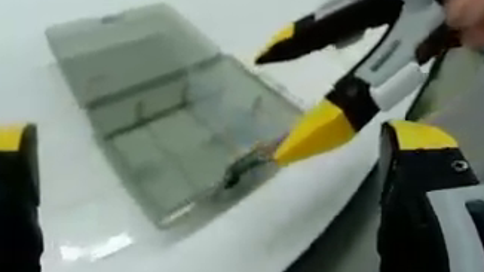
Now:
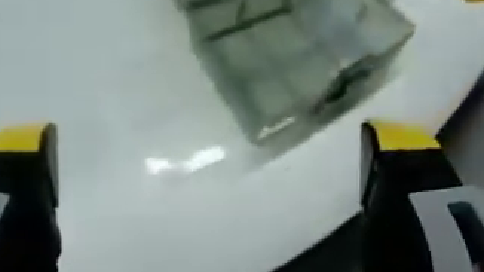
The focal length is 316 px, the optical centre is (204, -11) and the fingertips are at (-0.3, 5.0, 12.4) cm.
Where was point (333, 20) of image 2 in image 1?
[228, 112]
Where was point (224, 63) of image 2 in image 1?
[124, 158]
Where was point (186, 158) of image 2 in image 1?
[96, 243]
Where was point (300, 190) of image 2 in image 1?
[207, 268]
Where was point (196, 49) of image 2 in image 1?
[98, 145]
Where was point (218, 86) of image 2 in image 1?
[121, 178]
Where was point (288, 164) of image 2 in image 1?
[193, 246]
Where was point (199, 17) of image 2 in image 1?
[99, 115]
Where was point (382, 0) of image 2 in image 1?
[275, 92]
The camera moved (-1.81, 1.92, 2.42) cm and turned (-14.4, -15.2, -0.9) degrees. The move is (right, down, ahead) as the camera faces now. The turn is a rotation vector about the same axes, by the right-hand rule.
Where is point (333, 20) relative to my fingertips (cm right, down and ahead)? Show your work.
Same point in image 1: (228, 112)
Lens distortion: too large to triangulate
Depth ≈ 29.6 cm
Right of the camera ≈ 12.9 cm
Down from the camera ≈ 3.0 cm
Offset = (right, down, depth) - fingertips = (12.9, 3.0, 29.6) - (-0.3, 5.0, 12.4) = (13.2, -2.0, 17.2) cm
Between the fingers? no
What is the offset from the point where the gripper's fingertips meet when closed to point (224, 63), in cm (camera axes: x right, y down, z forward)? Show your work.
Same point in image 1: (124, 158)
Lens distortion: too large to triangulate
Depth ≈ 20.6 cm
Right of the camera = (x - centre x) × depth / focal length = (224 - 204) × 20.6 / 316 = 1.3 cm
Down from the camera = (y - centre y) × depth / focal length = (63 - (-11)) × 20.6 / 316 = 4.8 cm
Offset = (right, down, depth) - fingertips = (1.3, 4.8, 20.6) - (-0.3, 5.0, 12.4) = (1.6, -0.2, 8.2) cm
Between the fingers? no
